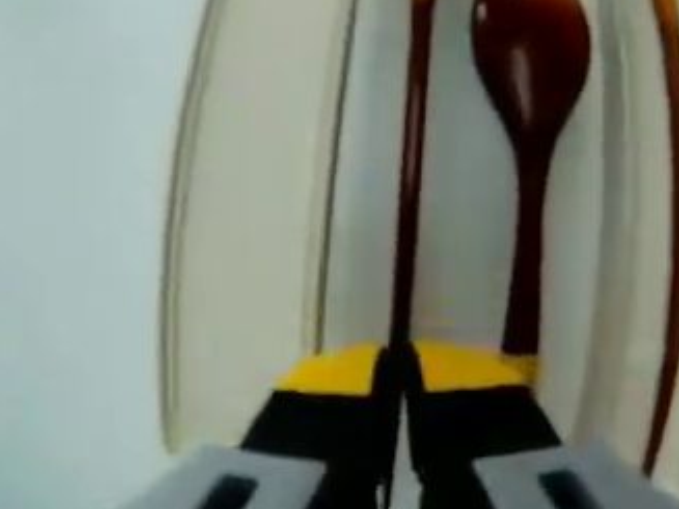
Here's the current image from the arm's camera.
> What is the distance between the camera and the spot at pixel (113, 456)?
A: 15.2 cm
B: 9.1 cm
A
> How far away from the viewer does the spot at pixel (163, 96) sit?
A: 14.2 cm
B: 22.8 cm
A
> which is deeper the spot at pixel (567, 433) or the spot at pixel (82, 161)
A: the spot at pixel (567, 433)
B: the spot at pixel (82, 161)
B
> Is distance camera to the spot at pixel (397, 111) smaller than 30 cm?
A: No
B: Yes
B
> What's the distance from my viewpoint to the spot at pixel (233, 206)?
A: 13.6 cm
B: 21.2 cm
A
